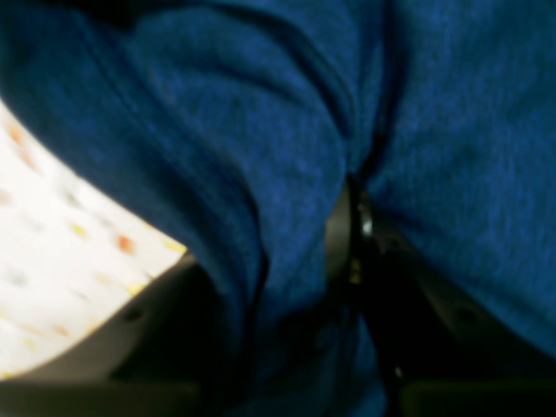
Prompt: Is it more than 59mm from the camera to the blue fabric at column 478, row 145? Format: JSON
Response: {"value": true}

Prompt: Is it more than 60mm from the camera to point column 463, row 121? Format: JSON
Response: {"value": true}

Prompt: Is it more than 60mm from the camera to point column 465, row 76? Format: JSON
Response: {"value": true}

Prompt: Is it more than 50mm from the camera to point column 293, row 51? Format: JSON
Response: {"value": true}

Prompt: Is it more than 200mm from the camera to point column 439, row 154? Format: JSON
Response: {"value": false}

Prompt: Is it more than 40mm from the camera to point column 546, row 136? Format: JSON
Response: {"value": true}

